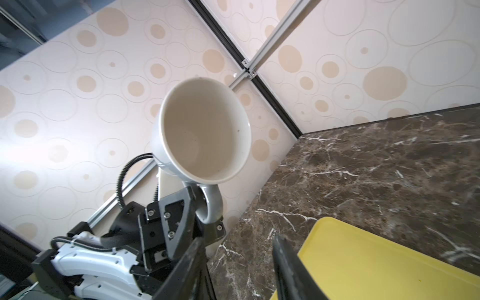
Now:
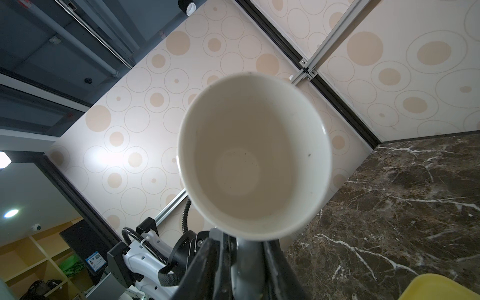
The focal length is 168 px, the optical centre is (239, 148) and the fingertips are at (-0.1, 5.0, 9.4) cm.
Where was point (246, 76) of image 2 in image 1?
[198, 80]
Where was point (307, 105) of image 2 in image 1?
[239, 104]
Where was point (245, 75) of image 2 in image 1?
[198, 79]
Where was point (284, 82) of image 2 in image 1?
[227, 82]
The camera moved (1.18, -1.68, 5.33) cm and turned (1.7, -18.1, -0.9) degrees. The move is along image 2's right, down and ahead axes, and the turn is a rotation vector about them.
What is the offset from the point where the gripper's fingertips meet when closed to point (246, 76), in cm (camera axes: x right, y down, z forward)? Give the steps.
Match in image 1: (198, 80)
Lens distortion: small, but non-square pixels can throw off triangulation
Depth ≈ 9.0 cm
Right of the camera ≈ 0.4 cm
Down from the camera ≈ -3.6 cm
From the fingertips = (right, down, depth) - fingertips = (0.4, -3.6, 9.0) - (-0.1, 5.0, 9.4) = (0.5, -8.6, -0.4) cm
Is that point where the fingertips would close? no
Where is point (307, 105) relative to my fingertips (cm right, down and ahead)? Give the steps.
Match in image 1: (239, 104)
Lens distortion: small, but non-square pixels can throw off triangulation
Depth ≈ 8.7 cm
Right of the camera = (x - centre x) * depth / focal length = (307 - 239) * 8.7 / 168 = 3.5 cm
Down from the camera = (y - centre y) * depth / focal length = (105 - 148) * 8.7 / 168 = -2.2 cm
From the fingertips = (right, down, depth) - fingertips = (3.5, -2.2, 8.7) - (-0.1, 5.0, 9.4) = (3.6, -7.2, -0.7) cm
Is that point where the fingertips would close? no
